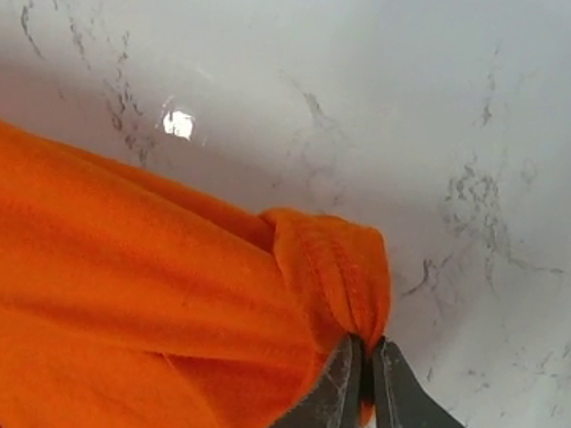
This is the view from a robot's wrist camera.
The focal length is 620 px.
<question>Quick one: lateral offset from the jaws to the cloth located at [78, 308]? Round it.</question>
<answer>3 inches left.</answer>
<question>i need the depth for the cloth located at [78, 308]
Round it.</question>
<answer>Roughly 7 inches.</answer>
